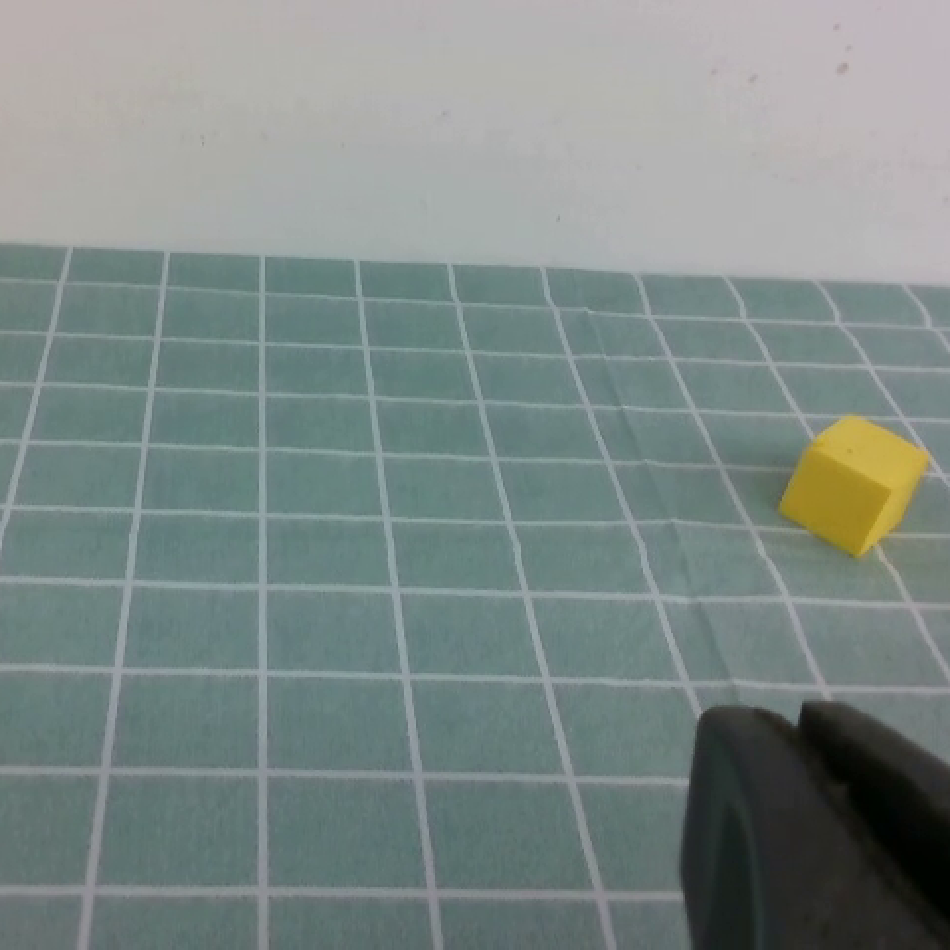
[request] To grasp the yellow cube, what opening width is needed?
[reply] 4.5 cm.
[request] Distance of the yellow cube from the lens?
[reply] 46.3 cm.
